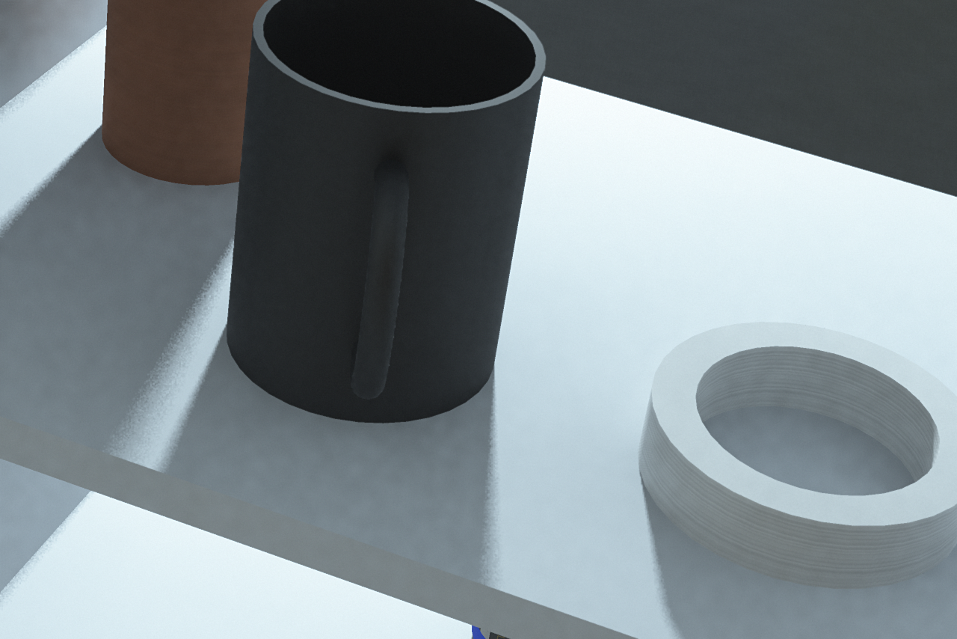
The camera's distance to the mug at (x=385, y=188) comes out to 60.7 cm.
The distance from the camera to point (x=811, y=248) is 79.9 cm.
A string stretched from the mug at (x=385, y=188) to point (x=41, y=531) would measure 41.7 cm.
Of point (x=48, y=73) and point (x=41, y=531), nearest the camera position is point (x=48, y=73).
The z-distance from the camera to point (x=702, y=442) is 64.7 cm.
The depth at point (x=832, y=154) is 276.8 cm.
